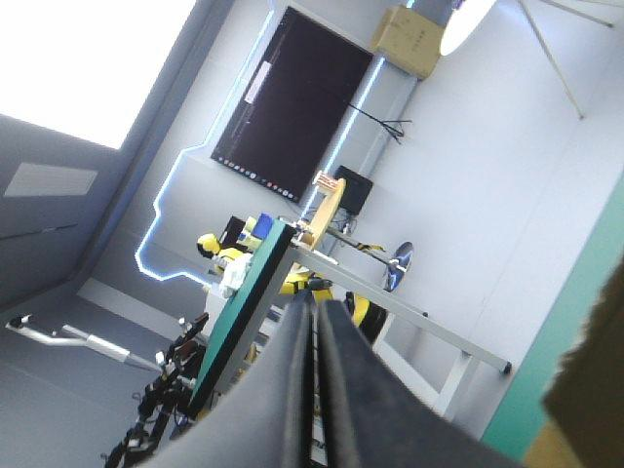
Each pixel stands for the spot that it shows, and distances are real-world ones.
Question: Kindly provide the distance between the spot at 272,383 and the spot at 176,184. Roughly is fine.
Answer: ~6.1 m

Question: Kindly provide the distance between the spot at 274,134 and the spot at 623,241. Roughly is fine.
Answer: ~5.4 m

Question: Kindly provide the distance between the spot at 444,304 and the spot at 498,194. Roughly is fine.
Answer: ~0.7 m

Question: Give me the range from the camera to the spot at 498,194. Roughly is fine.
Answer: ~2.7 m

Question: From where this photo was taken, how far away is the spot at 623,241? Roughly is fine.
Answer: ~0.6 m

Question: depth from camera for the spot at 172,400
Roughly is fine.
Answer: ~2.2 m

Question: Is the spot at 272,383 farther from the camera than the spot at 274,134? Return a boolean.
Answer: false

